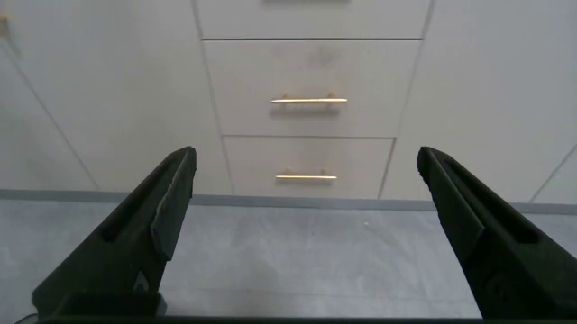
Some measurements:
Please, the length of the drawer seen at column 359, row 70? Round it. 38 centimeters
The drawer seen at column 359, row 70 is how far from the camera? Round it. 54 centimeters
